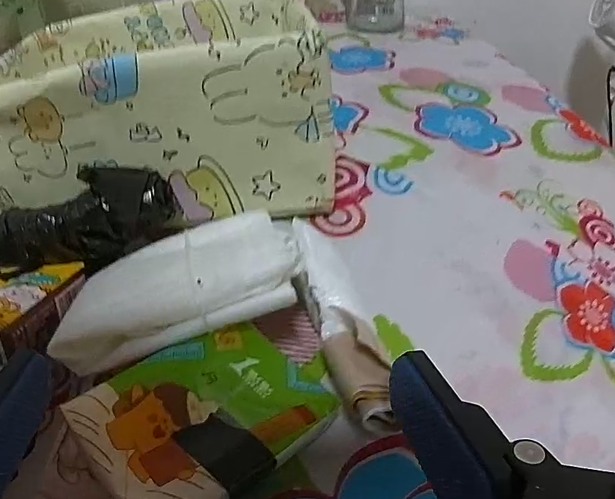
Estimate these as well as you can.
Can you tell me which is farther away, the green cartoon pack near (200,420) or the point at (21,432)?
That's the green cartoon pack near (200,420).
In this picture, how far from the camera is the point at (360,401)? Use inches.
Around 5.3 in.
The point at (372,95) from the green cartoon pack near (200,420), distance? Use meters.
Close to 0.315 m.
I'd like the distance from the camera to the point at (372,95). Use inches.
14.6 in.
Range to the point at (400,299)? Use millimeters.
Close to 201 mm.
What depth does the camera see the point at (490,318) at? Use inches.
7.5 in or so.
